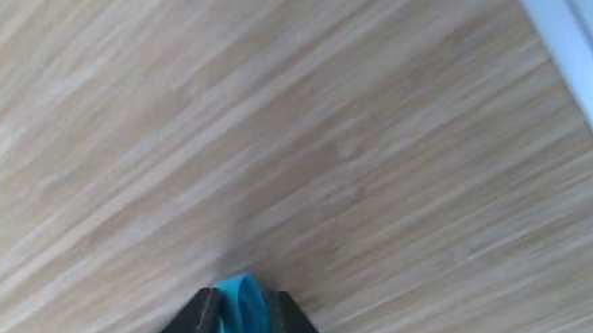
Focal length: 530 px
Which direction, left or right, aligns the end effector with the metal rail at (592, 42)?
Right, that's it.

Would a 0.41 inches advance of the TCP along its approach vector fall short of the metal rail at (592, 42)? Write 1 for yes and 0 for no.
1

